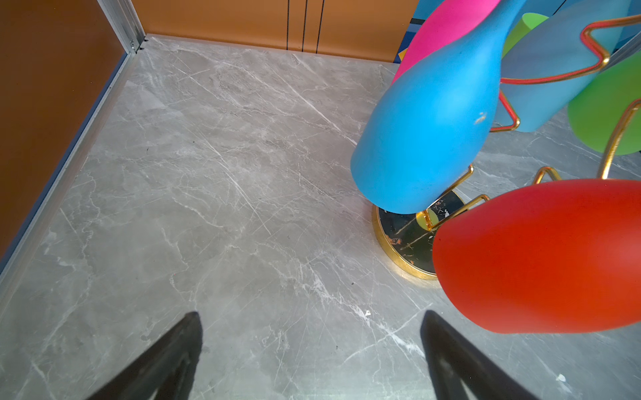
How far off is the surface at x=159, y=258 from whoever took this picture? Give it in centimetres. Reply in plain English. The distance from the camera to the surface at x=159, y=258 is 28.1 cm.
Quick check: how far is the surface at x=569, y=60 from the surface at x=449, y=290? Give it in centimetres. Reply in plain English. The distance separating the surface at x=569, y=60 and the surface at x=449, y=290 is roughly 23.3 cm.
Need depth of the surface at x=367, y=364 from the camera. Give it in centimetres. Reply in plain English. In camera coordinates, the surface at x=367, y=364 has a depth of 25.7 cm.
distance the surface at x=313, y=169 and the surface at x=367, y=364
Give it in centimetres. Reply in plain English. The Euclidean distance from the surface at x=313, y=169 to the surface at x=367, y=364 measures 25.7 cm.
